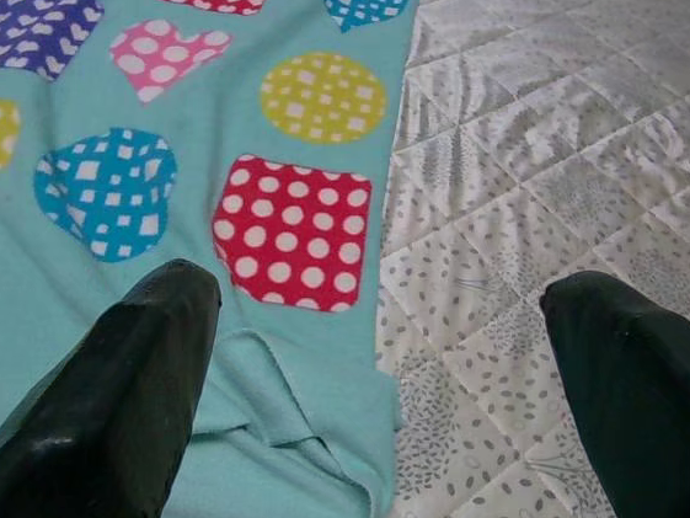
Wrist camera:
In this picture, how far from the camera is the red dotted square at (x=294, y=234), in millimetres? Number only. 445
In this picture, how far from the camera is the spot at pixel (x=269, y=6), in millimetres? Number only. 597
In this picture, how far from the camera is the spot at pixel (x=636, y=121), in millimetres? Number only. 602
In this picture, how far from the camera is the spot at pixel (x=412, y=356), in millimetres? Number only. 412
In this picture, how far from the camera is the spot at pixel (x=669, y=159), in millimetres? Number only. 577
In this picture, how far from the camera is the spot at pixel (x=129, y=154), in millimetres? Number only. 452
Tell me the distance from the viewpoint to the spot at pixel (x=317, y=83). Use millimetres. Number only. 545
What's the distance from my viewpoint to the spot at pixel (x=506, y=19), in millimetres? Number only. 668
